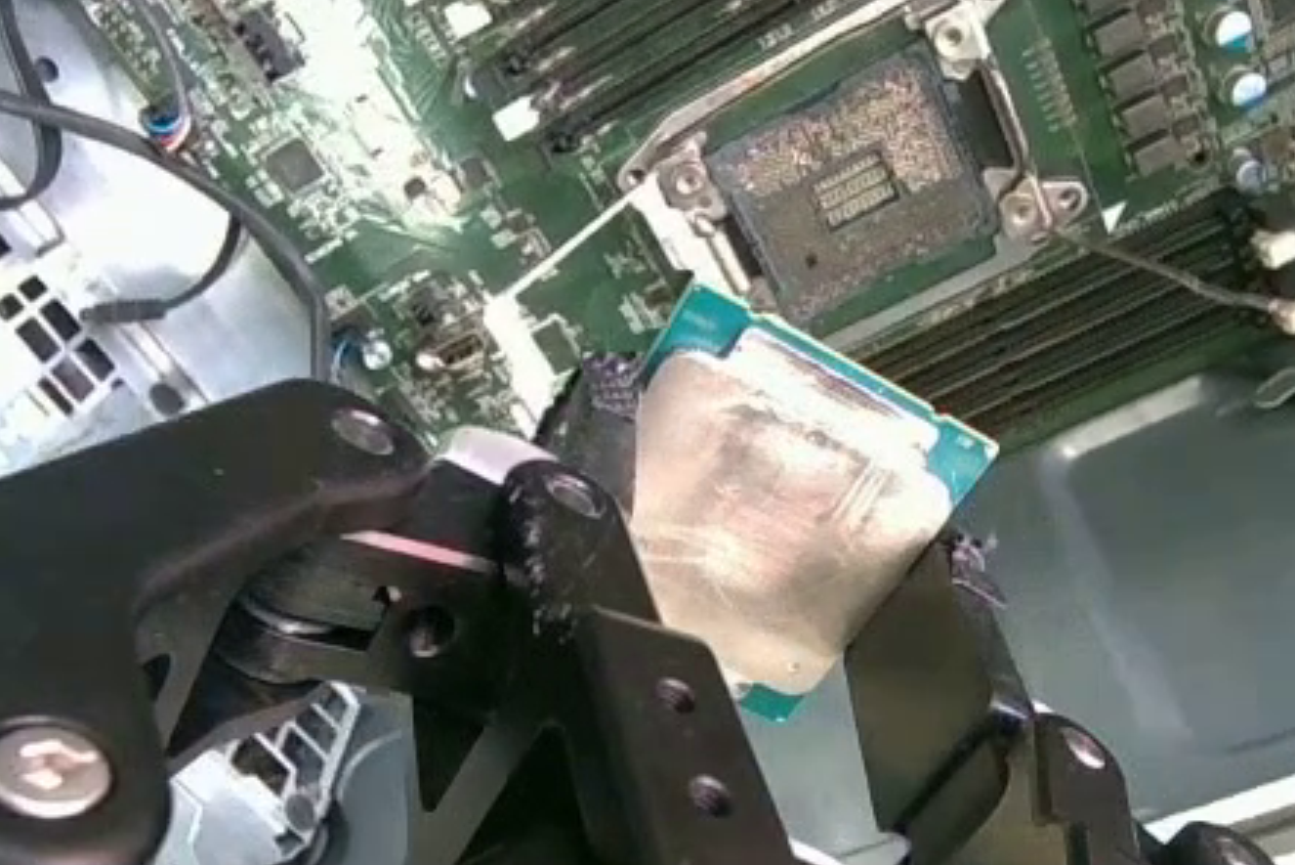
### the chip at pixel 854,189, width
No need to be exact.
57mm.

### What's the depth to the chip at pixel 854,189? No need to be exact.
290mm.

